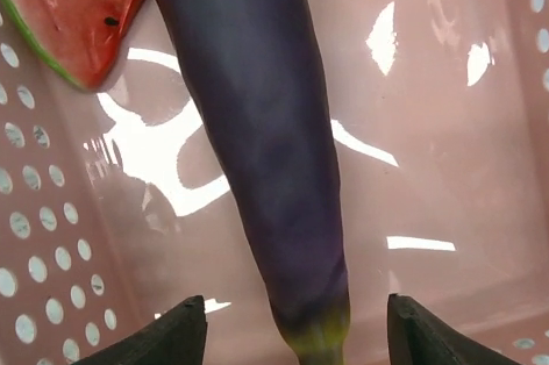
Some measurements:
(1) Seen from the camera, does reaching the watermelon slice seen at <73, 12> from its left put the hand between the aubergine seen at <239, 23> and the watermelon slice seen at <73, 12>?
Solution: no
(2) Scanning the camera image from right to left, does the watermelon slice seen at <73, 12> show up later than the gripper?
Solution: yes
(3) Suppose the left side of the image were blacked out. Would the part of the pink basket seen at <507, 100> be hidden?
Solution: no
